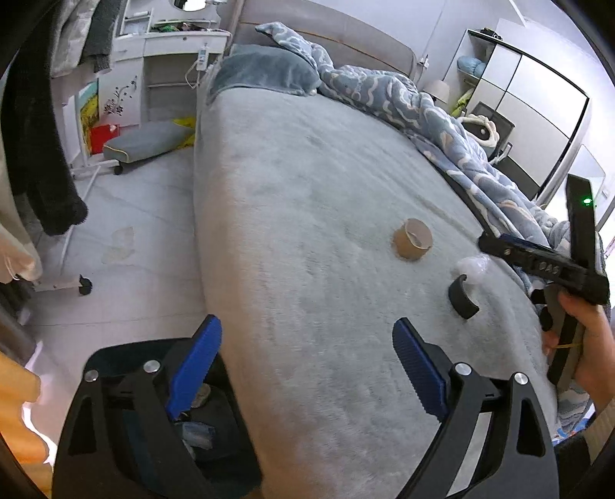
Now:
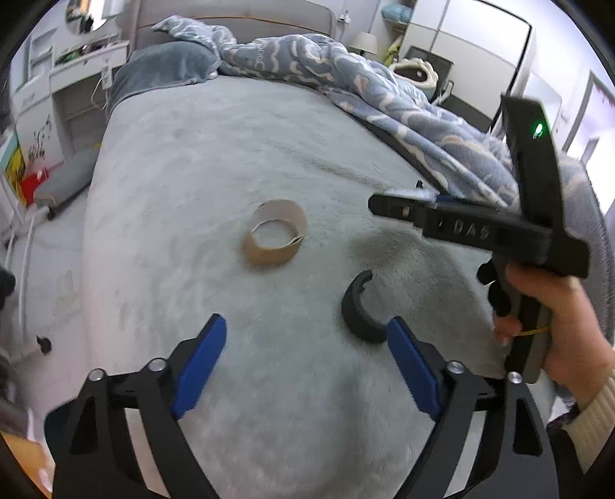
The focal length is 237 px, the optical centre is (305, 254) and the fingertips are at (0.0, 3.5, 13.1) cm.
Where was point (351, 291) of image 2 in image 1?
[458, 284]
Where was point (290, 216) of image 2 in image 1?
[420, 232]
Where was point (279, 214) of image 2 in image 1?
[414, 229]
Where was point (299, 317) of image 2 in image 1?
[429, 292]
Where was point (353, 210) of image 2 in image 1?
[446, 239]
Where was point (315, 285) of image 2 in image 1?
[434, 277]
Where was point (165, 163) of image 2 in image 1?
[314, 162]
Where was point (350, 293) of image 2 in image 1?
[457, 285]
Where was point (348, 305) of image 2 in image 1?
[455, 291]
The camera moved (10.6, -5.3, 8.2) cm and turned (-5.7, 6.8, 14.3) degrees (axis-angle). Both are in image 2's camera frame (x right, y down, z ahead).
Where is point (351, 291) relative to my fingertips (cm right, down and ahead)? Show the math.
Match in image 1: (458, 284)
Lens distortion: too large to triangulate
Estimated depth ≈ 14.7 cm
Right of the camera = (x - centre x) × depth / focal length = (351 - 305) × 14.7 / 237 = 2.9 cm
Down from the camera = (y - centre y) × depth / focal length = (291 - 254) × 14.7 / 237 = 2.3 cm
From the fingertips = (right, down, depth) - fingertips = (2.9, 2.3, 14.7) - (0.0, 3.5, 13.1) = (2.9, -1.2, 1.6) cm
Would closing now pinch that exact spot? no
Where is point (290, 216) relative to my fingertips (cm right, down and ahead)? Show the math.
Match in image 1: (420, 232)
Lens distortion: too large to triangulate
Estimated depth ≈ 19.3 cm
Right of the camera = (x - centre x) × depth / focal length = (290 - 305) × 19.3 / 237 = -1.2 cm
Down from the camera = (y - centre y) × depth / focal length = (216 - 254) × 19.3 / 237 = -3.1 cm
From the fingertips = (right, down, depth) - fingertips = (-1.2, -3.1, 19.3) - (0.0, 3.5, 13.1) = (-1.2, -6.6, 6.2) cm
Would closing now pinch that exact spot? no
